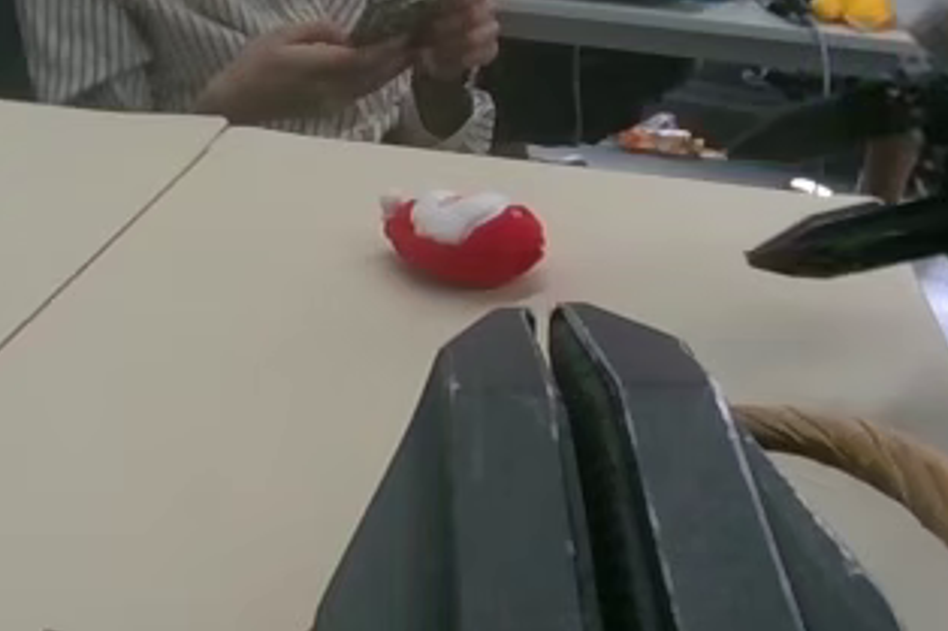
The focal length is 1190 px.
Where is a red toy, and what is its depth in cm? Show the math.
Pixel: (478, 243)
Edge pixels: (390, 241), (544, 241)
Size in the image = 544 - 390 = 154 px
Real size: about 7.7 cm
Distance from the camera = focal length * real size / size in the image = 1190 * 7.7 / 154 = 59.5 cm
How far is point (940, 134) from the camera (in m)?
0.464
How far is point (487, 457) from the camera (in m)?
0.071
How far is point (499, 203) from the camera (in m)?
0.586
